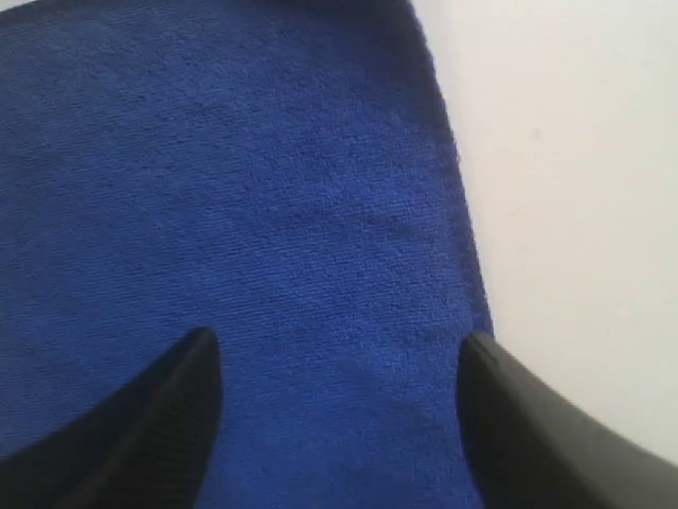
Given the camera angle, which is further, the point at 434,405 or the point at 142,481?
the point at 434,405

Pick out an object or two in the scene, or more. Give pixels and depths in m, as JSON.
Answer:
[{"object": "towel", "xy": [234, 191], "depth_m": 0.165}]

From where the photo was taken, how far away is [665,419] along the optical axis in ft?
0.493

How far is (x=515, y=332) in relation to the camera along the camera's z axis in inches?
6.13

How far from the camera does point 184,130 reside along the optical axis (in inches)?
6.60

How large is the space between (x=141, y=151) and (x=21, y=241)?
51 millimetres

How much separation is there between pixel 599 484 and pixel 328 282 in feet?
0.343

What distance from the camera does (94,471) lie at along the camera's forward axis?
0.212 ft

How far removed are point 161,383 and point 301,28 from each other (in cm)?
11.6

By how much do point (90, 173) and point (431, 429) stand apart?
13.5cm

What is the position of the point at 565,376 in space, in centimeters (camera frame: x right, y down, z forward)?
(6.6, 4.2, 15.4)

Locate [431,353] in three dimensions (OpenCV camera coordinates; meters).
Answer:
(0.028, 0.036, 0.157)

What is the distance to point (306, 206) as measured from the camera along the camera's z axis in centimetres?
16.2

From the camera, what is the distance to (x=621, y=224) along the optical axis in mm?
152

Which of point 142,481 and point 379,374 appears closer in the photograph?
point 142,481

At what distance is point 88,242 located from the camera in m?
0.173

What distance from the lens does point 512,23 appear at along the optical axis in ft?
0.509
